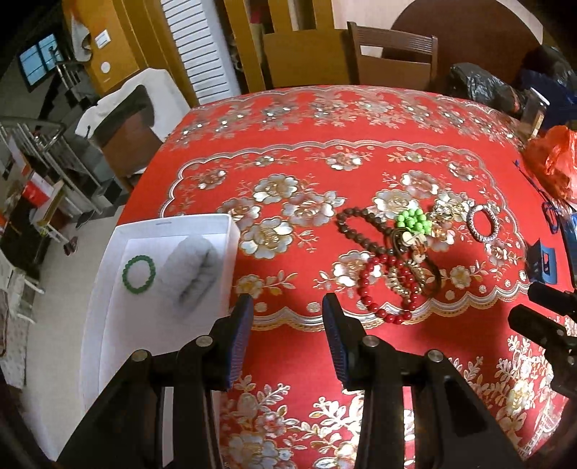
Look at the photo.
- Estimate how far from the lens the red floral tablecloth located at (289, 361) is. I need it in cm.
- approximately 18.3cm
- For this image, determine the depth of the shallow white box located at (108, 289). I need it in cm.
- approximately 23.8cm
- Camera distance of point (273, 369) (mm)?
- approximately 180mm
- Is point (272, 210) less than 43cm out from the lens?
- yes
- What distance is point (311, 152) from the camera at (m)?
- approximately 0.321m
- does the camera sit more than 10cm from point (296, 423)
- yes
